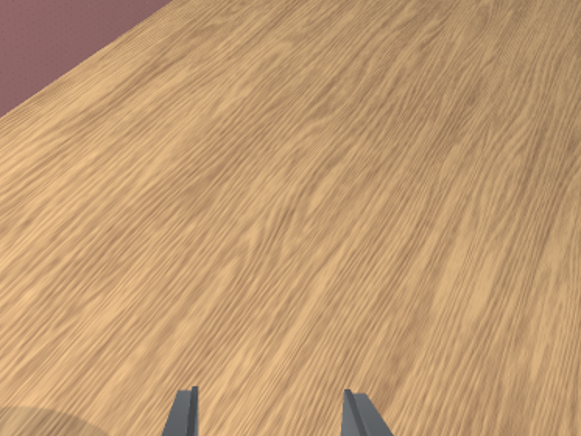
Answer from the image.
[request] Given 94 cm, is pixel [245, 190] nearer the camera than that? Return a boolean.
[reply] true
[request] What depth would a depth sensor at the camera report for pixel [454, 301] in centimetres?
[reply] 48 cm
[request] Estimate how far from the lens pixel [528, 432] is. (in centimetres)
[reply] 42 cm
